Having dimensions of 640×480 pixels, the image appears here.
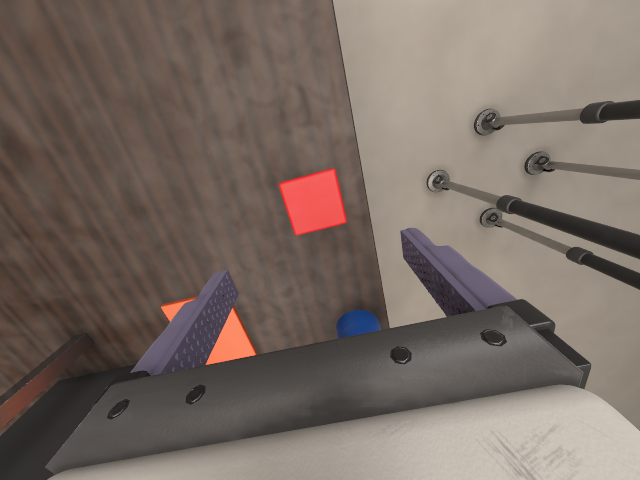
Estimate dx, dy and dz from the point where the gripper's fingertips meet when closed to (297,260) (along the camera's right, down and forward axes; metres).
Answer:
(-0.028, 0.013, 0.174)

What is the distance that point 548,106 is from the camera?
95.4cm

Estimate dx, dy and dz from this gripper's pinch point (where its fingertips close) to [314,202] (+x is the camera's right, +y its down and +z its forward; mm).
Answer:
(-4, -61, 134)

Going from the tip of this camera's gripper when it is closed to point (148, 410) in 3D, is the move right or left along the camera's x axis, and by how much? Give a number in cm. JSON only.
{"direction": "left", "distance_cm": 3.8}

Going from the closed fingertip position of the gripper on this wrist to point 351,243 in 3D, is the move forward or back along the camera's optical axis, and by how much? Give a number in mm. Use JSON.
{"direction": "forward", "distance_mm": 165}

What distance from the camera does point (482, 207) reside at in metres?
1.116

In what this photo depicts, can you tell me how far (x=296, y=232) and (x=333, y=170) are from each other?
8.9 cm

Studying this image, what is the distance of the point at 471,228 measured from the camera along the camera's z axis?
3.795 ft

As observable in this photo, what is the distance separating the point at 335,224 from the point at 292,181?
74 mm

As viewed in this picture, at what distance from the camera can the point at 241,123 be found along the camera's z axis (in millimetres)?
258

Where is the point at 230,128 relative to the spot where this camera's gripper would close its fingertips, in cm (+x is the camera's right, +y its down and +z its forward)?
(-9.5, -13.8, 10.8)

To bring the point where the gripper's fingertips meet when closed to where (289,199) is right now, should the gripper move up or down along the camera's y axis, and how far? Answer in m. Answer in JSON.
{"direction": "up", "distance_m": 0.064}

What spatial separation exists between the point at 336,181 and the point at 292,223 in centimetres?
7.5

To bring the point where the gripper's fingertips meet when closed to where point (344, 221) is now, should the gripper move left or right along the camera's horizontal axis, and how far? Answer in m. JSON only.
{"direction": "right", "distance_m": 0.034}

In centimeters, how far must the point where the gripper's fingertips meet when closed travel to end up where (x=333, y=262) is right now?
17.8

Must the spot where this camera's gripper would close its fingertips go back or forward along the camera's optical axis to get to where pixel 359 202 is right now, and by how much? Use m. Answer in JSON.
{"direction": "forward", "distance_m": 0.143}

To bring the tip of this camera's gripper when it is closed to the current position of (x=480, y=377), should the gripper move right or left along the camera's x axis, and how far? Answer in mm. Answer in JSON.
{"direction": "right", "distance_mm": 34}

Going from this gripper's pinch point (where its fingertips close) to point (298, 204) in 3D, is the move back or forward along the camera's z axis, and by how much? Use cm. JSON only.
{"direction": "forward", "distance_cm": 13.5}

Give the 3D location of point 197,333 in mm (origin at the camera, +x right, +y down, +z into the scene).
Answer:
(-56, 43, 108)

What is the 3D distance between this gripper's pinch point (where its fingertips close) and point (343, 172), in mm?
163
